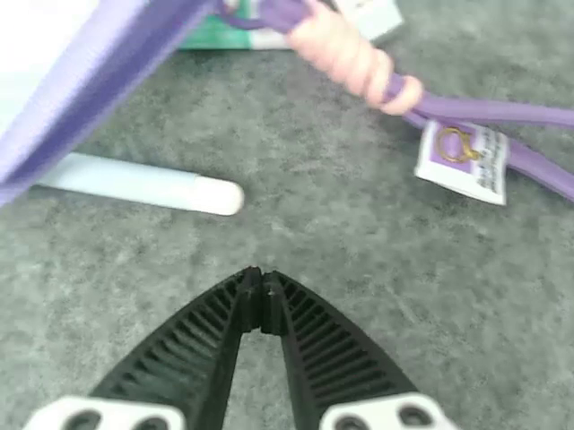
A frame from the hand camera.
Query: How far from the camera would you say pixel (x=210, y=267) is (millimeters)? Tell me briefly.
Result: The camera sees pixel (x=210, y=267) at a depth of 135 mm.
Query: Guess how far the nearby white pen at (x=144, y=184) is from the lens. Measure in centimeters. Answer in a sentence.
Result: The distance between the lens and the nearby white pen at (x=144, y=184) is 12.6 cm.
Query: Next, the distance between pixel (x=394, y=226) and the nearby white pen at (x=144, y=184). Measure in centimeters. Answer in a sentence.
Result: The estimated distance from the nearby white pen at (x=144, y=184) to pixel (x=394, y=226) is 8.3 cm.
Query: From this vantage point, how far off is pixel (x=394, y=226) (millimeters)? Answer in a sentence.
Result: Seen from the camera, pixel (x=394, y=226) lies at a depth of 139 mm.
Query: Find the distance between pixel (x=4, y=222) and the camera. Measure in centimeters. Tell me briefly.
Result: The camera sees pixel (x=4, y=222) at a depth of 13.3 cm.
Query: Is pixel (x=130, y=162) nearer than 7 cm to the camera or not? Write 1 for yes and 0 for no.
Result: 0
